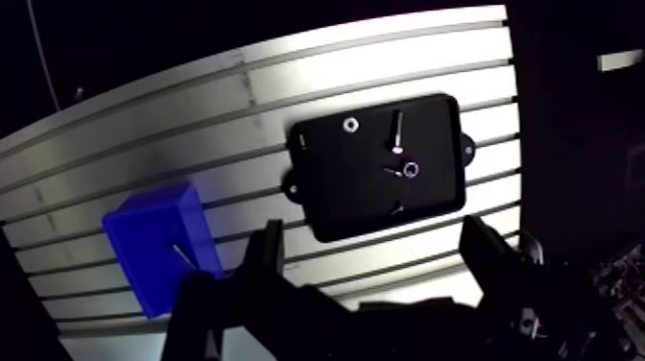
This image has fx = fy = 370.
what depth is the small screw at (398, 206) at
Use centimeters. 45.1
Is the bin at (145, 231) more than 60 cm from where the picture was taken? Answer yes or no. No.
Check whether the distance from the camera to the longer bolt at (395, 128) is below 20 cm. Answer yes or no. No.
